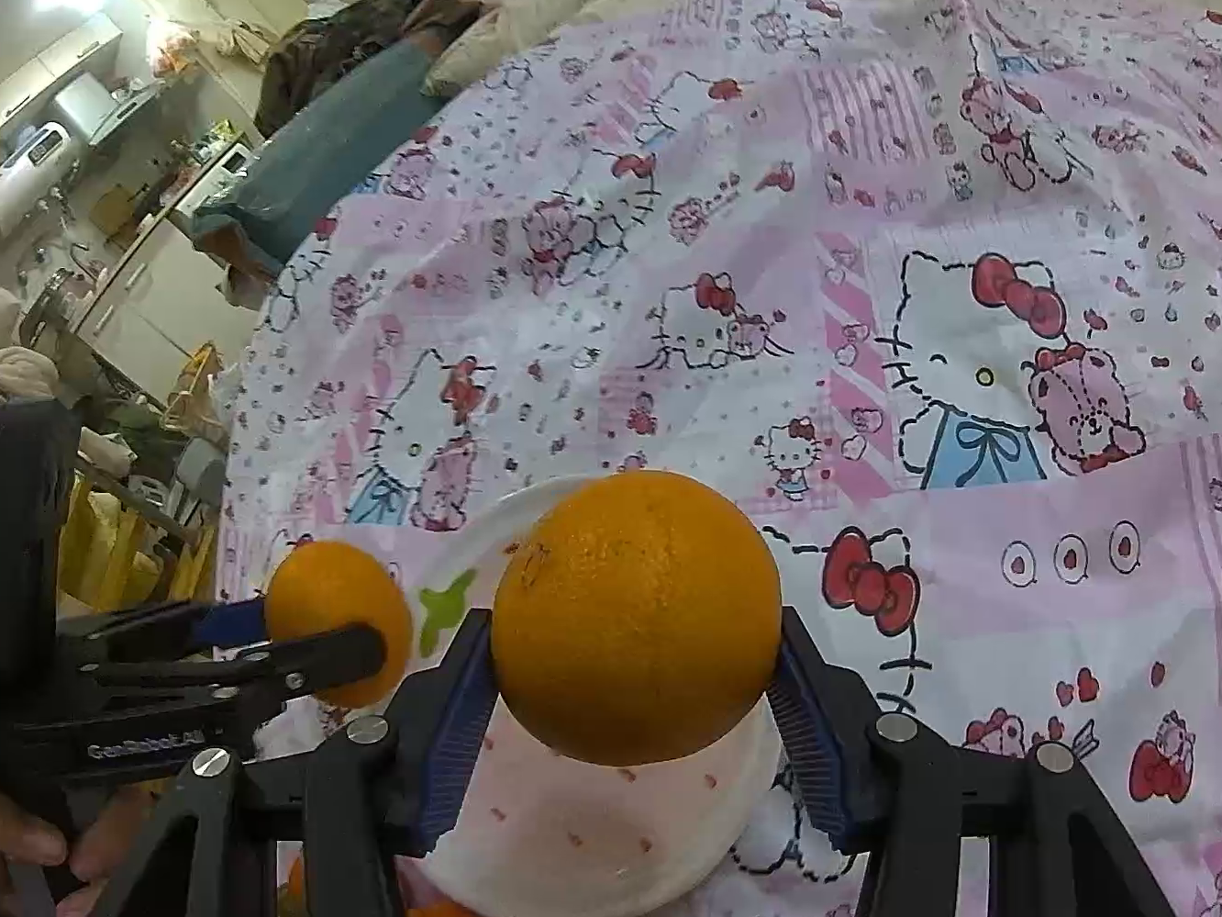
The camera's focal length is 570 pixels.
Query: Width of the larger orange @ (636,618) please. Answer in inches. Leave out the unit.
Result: 2.2
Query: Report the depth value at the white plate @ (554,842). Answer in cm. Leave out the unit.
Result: 19.7
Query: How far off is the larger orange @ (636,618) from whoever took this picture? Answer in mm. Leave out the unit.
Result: 95
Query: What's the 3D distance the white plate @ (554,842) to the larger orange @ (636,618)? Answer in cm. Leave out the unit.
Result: 16.6
